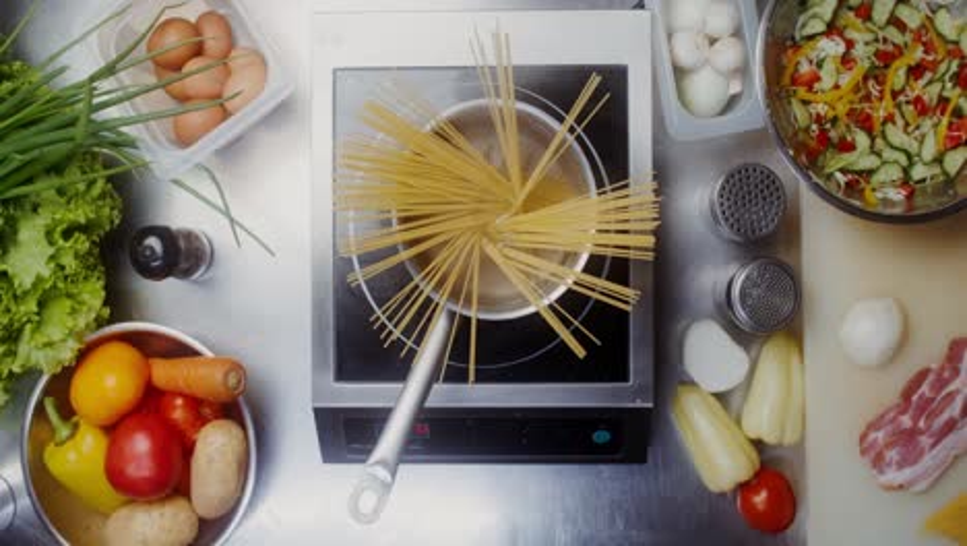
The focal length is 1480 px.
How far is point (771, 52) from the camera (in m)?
1.456
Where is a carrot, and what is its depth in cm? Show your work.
Pixel: (199, 377)
Edges: (151, 371), (244, 381)
Apparent size = sqrt((244 - 151)^2 + (381 - 371)^2) = 94 px
Actual size ≈ 8.9 cm
Distance from the camera = focal length * actual size / apparent size = 1480 * 8.9 / 94 = 140.1 cm
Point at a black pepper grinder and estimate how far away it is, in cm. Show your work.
Pixel: (170, 253)
Edges: (129, 249), (211, 255)
Apparent size = sqrt((211 - 129)^2 + (255 - 249)^2) = 82 px
Actual size ≈ 8.1 cm
Distance from the camera = focal length * actual size / apparent size = 1480 * 8.1 / 82 = 146.2 cm
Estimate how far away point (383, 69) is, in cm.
145.2
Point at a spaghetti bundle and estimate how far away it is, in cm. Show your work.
Pixel: (484, 211)
Edges: (339, 178), (649, 249)
Apparent size = sqrt((649 - 339)^2 + (249 - 178)^2) = 318 px
Actual size ≈ 28.1 cm
Distance from the camera = focal length * actual size / apparent size = 1480 * 28.1 / 318 = 130.8 cm
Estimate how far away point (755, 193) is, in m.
1.484
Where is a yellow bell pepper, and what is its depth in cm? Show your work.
Pixel: (79, 460)
Edges: (46, 398), (108, 511)
Apparent size = sqrt((108 - 46)^2 + (511 - 398)^2) = 129 px
Actual size ≈ 12.5 cm
Distance from the camera = focal length * actual size / apparent size = 1480 * 12.5 / 129 = 143.4 cm
